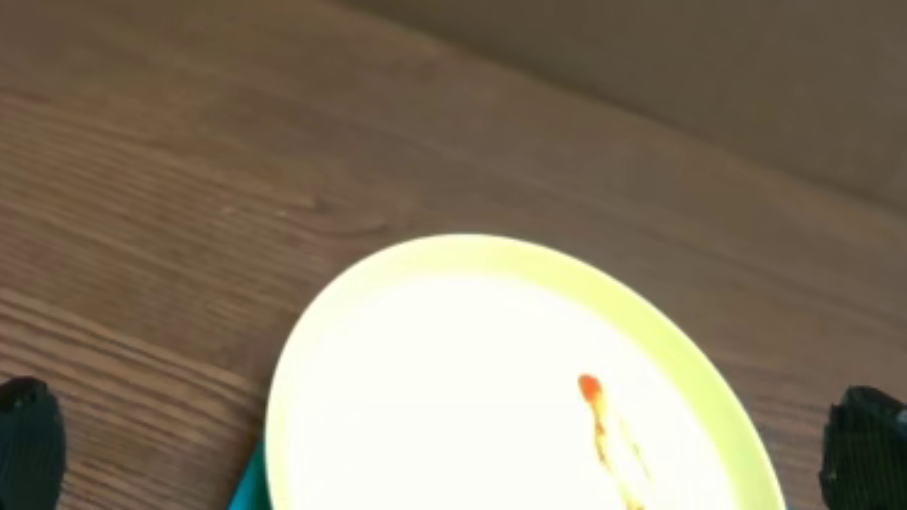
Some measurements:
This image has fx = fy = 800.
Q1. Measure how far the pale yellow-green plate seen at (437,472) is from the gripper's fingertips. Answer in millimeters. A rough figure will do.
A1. 199 millimeters

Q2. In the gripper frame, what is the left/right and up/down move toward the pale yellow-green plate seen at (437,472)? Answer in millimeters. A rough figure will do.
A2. 2 millimeters to the left and 153 millimeters down

